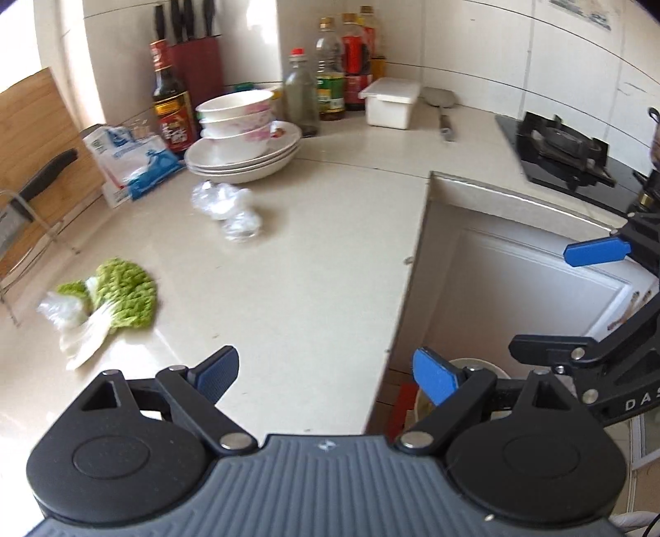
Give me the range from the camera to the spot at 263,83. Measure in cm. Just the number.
52.7
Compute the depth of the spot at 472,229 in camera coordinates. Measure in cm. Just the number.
53.4
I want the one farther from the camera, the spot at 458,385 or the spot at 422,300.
spot at 422,300
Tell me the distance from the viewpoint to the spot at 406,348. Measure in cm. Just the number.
88.6
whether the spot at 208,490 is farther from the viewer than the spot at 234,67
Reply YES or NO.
NO
